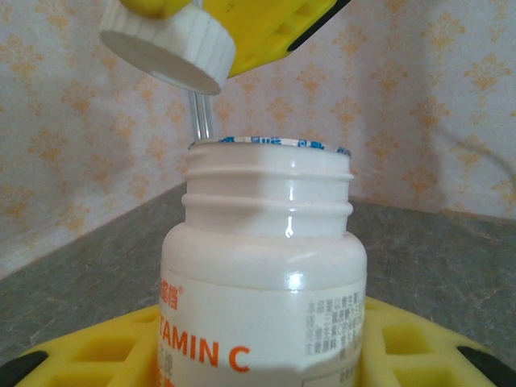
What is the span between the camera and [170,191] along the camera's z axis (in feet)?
2.310

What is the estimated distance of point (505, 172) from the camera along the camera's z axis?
52.0cm

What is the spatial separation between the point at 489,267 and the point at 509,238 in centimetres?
9.6

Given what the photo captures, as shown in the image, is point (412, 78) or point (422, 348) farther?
point (412, 78)

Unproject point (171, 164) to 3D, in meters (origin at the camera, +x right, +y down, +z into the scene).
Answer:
(-0.188, -0.067, 0.720)

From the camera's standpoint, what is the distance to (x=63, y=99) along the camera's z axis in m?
0.493

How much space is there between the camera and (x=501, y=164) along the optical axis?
0.518 m

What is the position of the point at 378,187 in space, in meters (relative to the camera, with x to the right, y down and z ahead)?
(0.248, -0.014, 0.631)

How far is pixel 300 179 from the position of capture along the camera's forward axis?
0.057 m

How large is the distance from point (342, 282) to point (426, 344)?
0.023 metres

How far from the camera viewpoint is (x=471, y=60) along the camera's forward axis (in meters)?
0.489

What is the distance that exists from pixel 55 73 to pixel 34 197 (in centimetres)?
19.2

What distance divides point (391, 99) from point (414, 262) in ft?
0.981

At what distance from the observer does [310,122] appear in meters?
0.651

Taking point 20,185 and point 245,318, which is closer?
point 245,318

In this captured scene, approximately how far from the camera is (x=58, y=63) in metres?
0.480

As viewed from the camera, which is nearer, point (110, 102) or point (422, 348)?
point (422, 348)
